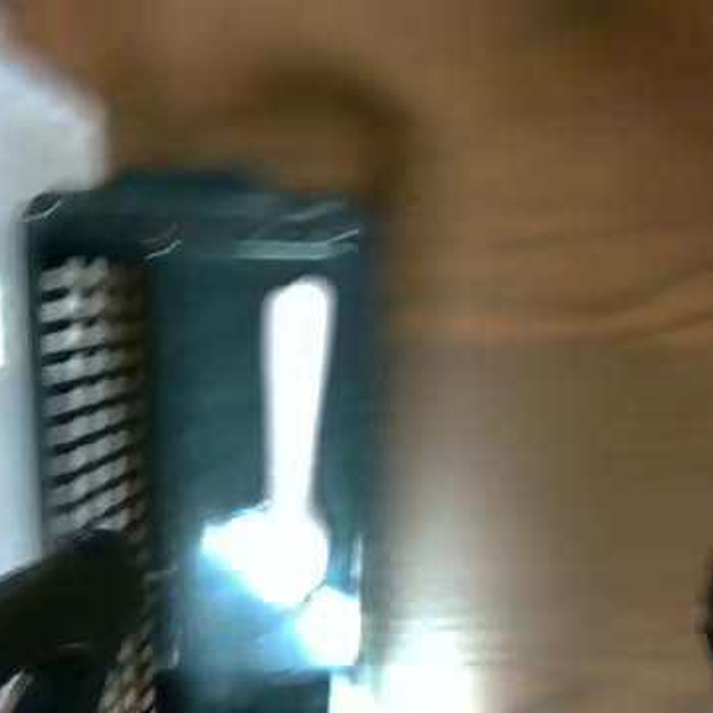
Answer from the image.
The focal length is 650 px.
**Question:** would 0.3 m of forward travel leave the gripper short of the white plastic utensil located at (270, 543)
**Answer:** nope

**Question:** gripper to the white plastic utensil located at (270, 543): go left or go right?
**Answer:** left

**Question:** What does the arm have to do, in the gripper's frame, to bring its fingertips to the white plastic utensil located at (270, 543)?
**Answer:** 0.074 m to the left, 0.148 m down, 0.180 m forward

